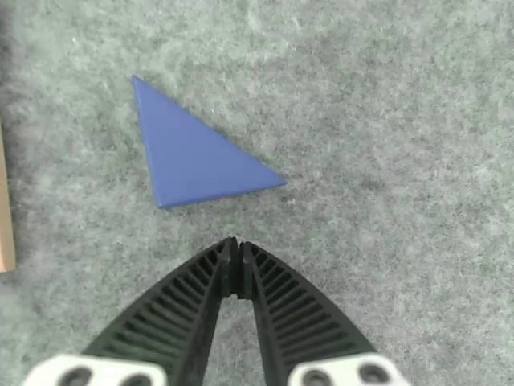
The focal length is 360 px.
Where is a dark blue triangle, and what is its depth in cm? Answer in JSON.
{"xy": [189, 157], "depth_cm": 12.8}
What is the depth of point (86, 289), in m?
0.128
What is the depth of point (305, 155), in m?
0.145
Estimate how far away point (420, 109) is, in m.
0.155
